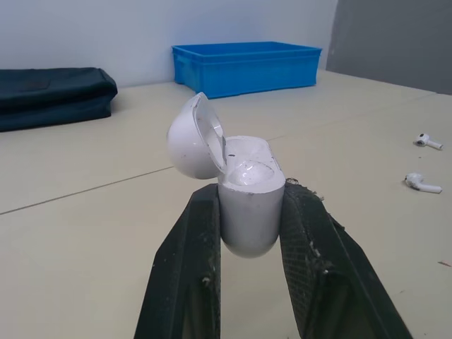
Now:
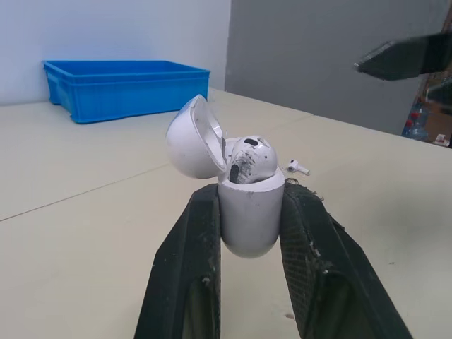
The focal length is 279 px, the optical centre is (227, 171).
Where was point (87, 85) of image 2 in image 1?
[213, 64]
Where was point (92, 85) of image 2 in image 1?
[216, 64]
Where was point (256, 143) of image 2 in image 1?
moved
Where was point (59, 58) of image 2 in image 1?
[184, 42]
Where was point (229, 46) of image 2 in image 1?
[339, 22]
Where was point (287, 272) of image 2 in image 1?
on the gripper
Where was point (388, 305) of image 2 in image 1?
on the gripper
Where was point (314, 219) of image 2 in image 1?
on the gripper
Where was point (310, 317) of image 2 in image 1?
on the gripper
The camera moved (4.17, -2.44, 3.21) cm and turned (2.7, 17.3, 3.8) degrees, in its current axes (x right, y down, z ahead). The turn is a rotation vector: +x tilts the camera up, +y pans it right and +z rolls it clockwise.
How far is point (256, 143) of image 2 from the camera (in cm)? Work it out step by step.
Same point in image 1: it moved, so can't triangulate
Estimated depth ≈ 8.1 cm
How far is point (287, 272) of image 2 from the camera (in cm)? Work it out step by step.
Same point in image 1: it moves with the camera, so can't triangulate
Estimated depth ≈ 7.8 cm
